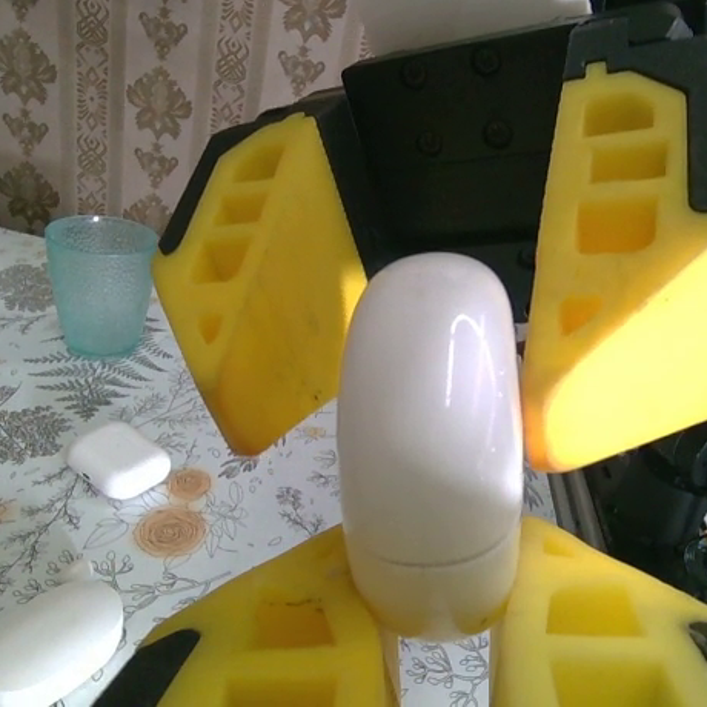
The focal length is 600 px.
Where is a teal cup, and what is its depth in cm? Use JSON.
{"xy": [111, 308], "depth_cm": 45.4}
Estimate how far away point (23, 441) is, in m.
0.383
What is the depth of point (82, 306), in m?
0.446
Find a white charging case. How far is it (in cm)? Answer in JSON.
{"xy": [114, 457], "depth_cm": 36.6}
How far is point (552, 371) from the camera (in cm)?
7.0
